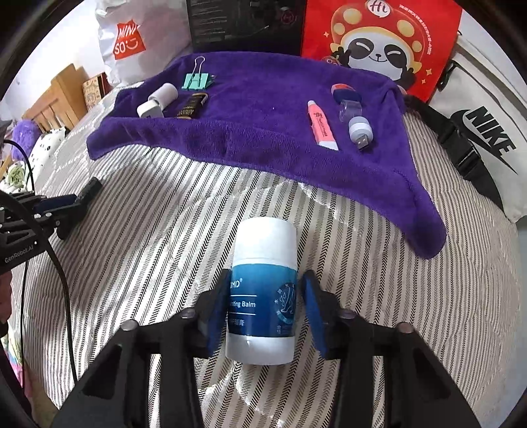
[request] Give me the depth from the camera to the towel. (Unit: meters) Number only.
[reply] 0.135
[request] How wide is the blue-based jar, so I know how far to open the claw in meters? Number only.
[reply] 0.033
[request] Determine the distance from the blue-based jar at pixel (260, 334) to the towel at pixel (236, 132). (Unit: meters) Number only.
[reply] 0.129
